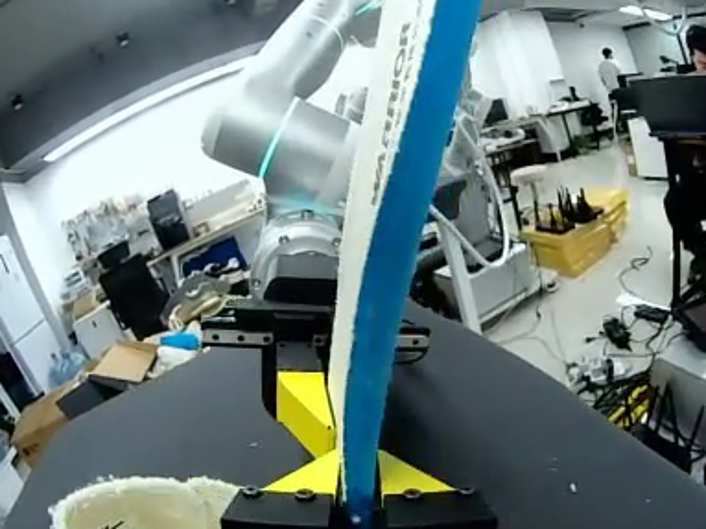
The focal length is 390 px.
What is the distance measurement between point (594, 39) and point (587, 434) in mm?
7450

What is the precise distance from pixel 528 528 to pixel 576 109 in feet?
21.046

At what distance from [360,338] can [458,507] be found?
0.148 feet

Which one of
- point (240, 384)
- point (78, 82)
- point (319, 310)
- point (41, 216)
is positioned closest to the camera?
point (319, 310)

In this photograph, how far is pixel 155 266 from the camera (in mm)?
3980

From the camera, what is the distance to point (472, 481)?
20.9 cm

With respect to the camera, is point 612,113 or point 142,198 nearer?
point 142,198

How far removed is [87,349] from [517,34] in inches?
271.45

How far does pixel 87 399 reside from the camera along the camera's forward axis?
3.561ft

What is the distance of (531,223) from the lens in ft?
7.446

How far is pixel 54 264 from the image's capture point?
3842mm

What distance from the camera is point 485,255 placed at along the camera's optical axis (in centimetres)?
171.7

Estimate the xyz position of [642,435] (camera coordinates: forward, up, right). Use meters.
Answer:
(0.755, -0.432, 0.780)

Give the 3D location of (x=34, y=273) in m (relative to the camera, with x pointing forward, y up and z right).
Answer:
(3.316, 0.033, -3.591)

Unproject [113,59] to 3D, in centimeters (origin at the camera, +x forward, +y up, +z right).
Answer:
(335.1, 240.6, -267.3)

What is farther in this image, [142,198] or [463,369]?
[142,198]

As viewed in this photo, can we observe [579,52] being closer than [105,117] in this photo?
No

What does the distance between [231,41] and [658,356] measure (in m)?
4.633

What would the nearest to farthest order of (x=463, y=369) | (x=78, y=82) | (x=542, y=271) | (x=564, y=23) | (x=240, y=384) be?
(x=463, y=369) < (x=240, y=384) < (x=542, y=271) < (x=78, y=82) < (x=564, y=23)

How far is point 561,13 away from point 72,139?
7285mm

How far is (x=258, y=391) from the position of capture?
0.421 m

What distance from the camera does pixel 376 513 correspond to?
0.076m

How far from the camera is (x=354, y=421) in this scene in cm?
7.4
